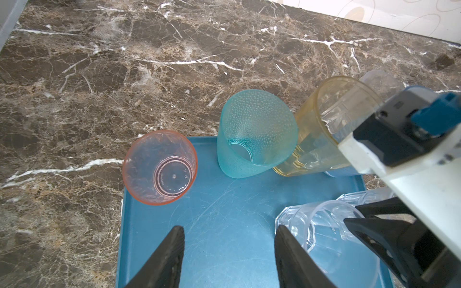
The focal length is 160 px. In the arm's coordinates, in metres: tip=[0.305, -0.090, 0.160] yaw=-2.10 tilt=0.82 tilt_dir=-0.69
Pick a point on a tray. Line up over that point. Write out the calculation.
Tray: at (226, 212)
Spot straight below the gripper: (209, 219)
Error right in the image ≈ 0.024 m
Error up in the image ≈ 0.008 m
Image right, in the arm's axes = (cos(yaw), sin(yaw)) = (cos(-2.10), sin(-2.10)) = (-0.505, -0.863)
Image up, in the arm's axes = (-sin(yaw), cos(yaw)) = (0.863, -0.505)
Move = error right × image right + error up × image up = 0.024 × (-0.505, -0.863) + 0.008 × (0.863, -0.505) = (-0.005, -0.025) m
New position = tip + move = (0.305, -0.090) + (-0.005, -0.025) = (0.300, -0.115) m
Length of the move = √((-0.005)² + (-0.025)²) = 0.025 m
Lined up before the move (within 0.02 m)? 0.025 ≥ 0.02, so no
